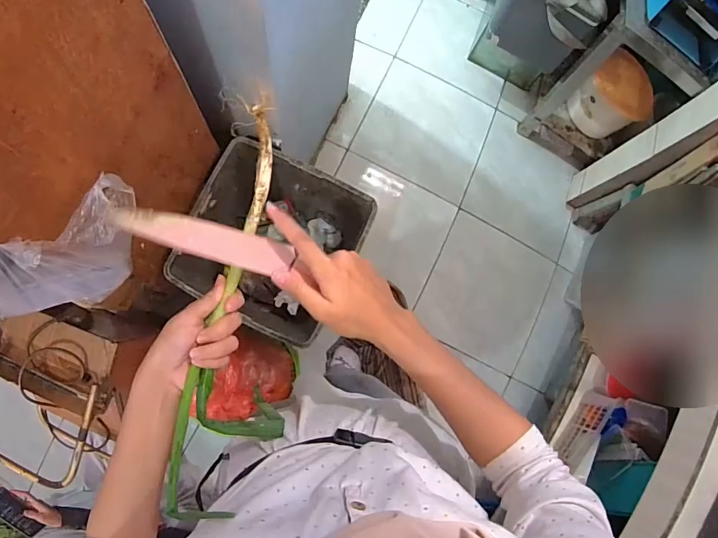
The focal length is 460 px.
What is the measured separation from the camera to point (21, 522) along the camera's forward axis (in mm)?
755

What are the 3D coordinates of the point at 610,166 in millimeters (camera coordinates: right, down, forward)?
(820, -296, 1293)

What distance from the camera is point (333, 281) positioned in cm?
40.5

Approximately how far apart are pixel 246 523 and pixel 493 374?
123.5 centimetres

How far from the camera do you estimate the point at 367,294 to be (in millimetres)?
411

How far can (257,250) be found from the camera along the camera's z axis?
0.410 m

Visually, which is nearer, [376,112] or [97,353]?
[97,353]

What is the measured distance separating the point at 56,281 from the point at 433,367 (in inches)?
16.38

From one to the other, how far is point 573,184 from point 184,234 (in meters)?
1.466

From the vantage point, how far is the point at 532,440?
38.3 centimetres

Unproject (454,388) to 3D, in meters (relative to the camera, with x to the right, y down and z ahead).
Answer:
(0.088, 0.107, 0.400)

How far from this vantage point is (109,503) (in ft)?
1.094

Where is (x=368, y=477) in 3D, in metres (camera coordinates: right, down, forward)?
(0.014, 0.158, 0.327)

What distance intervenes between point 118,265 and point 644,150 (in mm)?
1312

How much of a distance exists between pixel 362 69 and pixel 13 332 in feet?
4.265

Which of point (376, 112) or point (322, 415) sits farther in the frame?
point (376, 112)

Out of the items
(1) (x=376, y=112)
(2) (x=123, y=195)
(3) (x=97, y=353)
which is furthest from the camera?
(1) (x=376, y=112)

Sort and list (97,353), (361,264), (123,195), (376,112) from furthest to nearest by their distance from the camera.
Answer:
1. (376,112)
2. (97,353)
3. (123,195)
4. (361,264)

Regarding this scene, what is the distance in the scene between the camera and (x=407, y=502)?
29.1 cm

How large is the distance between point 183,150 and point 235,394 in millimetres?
488

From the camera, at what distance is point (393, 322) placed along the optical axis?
408mm

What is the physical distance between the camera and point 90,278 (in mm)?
471
